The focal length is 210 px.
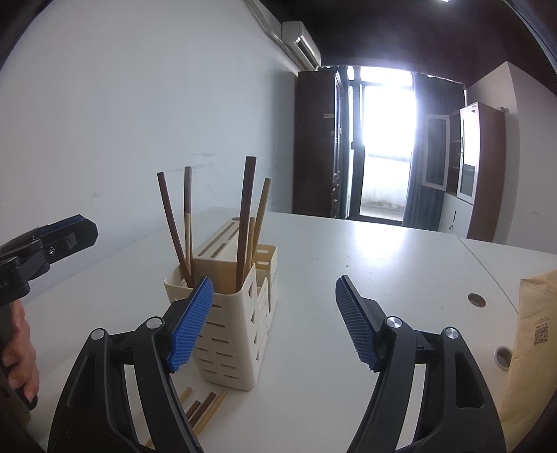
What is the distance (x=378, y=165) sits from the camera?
8.638 ft

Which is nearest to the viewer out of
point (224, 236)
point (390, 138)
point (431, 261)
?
point (224, 236)

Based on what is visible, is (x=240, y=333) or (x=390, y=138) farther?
(x=390, y=138)

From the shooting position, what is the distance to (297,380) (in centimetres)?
22.6

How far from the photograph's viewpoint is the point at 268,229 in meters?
0.733

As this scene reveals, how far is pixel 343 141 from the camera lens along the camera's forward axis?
8.184 ft

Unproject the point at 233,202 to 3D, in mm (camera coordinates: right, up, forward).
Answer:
(-279, 157, 1271)

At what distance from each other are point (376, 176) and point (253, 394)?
3.001 m

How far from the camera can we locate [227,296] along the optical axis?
0.151m

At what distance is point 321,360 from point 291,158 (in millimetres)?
1993

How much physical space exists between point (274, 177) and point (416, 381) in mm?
1713

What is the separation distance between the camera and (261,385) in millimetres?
219

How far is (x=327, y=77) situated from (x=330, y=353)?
86.46 inches

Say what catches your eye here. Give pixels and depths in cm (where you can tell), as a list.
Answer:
- tan paper package [535, 335]
- cream slotted utensil holder [233, 324]: 16.0 cm

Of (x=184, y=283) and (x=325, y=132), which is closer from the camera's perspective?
(x=184, y=283)

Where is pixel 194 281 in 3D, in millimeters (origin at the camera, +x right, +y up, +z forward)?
(-86, -53, 201)

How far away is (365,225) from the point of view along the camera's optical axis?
780 mm

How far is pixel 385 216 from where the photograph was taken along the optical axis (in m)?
2.795
